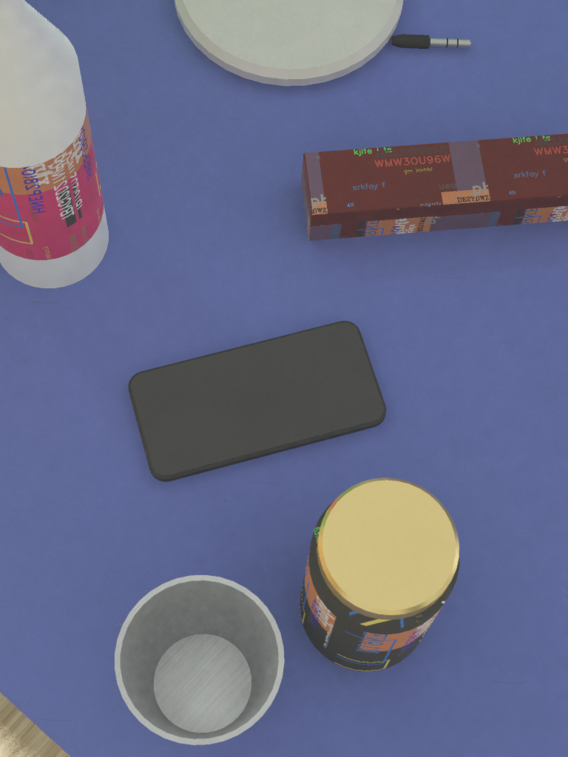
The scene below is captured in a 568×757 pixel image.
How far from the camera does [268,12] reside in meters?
0.951

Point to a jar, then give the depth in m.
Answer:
[378,573], 0.669 m

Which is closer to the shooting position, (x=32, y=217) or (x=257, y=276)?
(x=32, y=217)

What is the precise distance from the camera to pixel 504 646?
0.802 m

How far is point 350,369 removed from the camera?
85.8cm

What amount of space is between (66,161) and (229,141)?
0.196 m

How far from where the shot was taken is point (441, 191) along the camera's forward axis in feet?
2.880

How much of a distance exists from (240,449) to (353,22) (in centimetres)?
32.6

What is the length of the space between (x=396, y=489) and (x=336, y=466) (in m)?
0.157

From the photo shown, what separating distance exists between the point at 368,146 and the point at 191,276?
15.8 cm

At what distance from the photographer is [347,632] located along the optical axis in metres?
0.706

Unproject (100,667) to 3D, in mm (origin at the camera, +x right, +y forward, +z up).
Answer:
(-107, 789, -169)

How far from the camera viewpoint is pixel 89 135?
0.780m

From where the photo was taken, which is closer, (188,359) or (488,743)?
(488,743)

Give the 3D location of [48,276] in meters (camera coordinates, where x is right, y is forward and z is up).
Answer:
(-0.152, 0.867, 0.066)

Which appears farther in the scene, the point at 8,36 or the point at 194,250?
the point at 194,250

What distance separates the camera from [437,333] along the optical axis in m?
0.879

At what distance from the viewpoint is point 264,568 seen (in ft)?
2.674

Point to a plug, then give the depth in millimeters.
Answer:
[427,41], 957 millimeters
